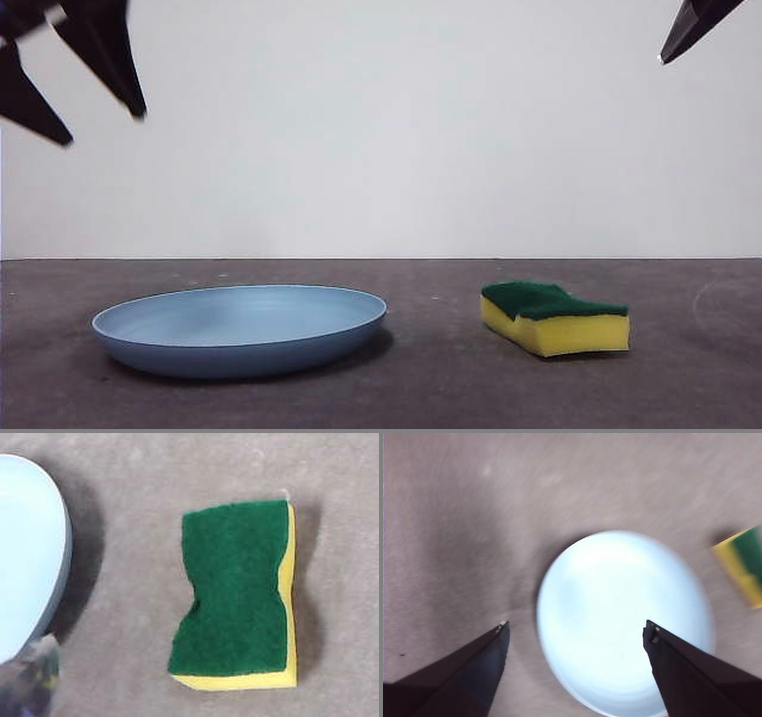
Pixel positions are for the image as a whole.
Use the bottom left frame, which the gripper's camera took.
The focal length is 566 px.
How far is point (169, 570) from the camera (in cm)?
36.8
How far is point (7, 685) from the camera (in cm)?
10.5
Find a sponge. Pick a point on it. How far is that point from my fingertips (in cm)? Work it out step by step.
Where the fingertips would meet: at (257, 657), depth ≈ 13.4 cm
Sponge: at (233, 591), depth ≈ 30.4 cm
Ahead = object depth − fingertip depth = 30.4 − 13.4 = 17.0 cm
Right of the fingertips ≈ -1.3 cm
Down from the fingertips ≈ -0.2 cm
Total distance = √(ahead² + right² + down²) = √(17.0² + (-1.3)² + (-0.2)²) = 17.1 cm
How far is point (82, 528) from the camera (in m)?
0.41
